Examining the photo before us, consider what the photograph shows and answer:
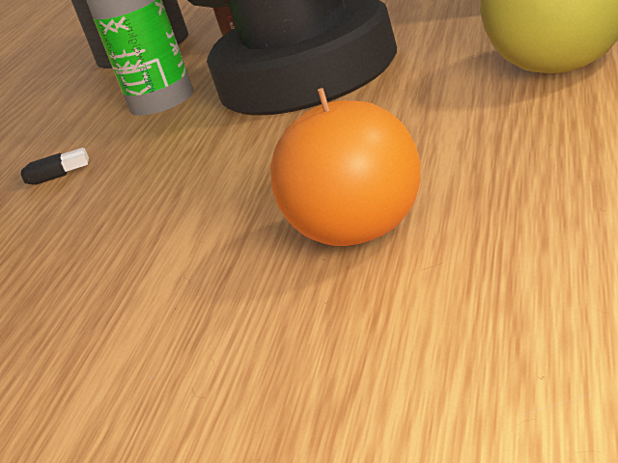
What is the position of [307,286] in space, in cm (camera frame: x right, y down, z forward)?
(-0.1, 2.4, 45.6)

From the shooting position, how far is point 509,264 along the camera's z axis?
42.6cm

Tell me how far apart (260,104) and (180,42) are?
0.233m

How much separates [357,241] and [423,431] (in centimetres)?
12.7

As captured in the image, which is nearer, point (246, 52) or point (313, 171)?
point (313, 171)

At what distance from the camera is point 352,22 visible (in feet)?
2.137

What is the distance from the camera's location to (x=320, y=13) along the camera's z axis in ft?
2.121

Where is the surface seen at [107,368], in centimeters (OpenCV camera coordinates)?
(-8.4, 5.8, 44.4)

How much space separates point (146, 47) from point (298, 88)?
12.5cm

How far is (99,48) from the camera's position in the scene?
845mm

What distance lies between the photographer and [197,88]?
0.741 meters

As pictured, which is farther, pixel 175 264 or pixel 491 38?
pixel 491 38

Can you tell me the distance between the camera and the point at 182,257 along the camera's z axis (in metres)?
0.516

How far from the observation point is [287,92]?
63.7 centimetres

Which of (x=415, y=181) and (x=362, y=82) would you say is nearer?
(x=415, y=181)

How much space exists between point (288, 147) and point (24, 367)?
15.1 centimetres

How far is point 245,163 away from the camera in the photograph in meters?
0.597
